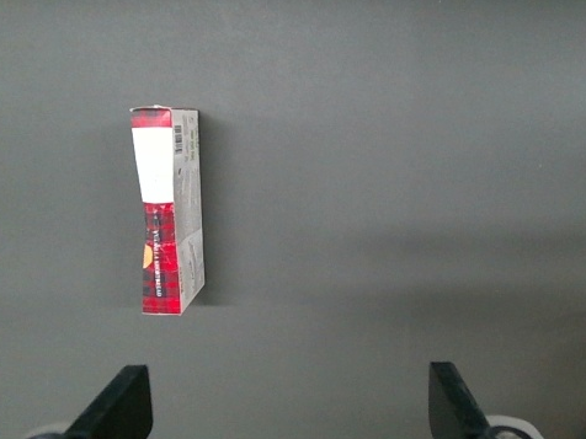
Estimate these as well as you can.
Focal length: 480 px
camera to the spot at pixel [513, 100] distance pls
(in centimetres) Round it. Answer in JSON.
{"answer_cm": 51}

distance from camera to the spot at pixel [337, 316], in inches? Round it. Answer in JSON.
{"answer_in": 23}

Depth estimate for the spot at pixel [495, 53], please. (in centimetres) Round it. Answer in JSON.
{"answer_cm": 50}

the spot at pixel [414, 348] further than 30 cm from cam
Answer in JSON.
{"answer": true}

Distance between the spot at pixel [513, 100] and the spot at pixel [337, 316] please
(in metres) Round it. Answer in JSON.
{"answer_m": 0.32}

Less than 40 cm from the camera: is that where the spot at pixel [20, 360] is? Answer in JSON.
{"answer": false}

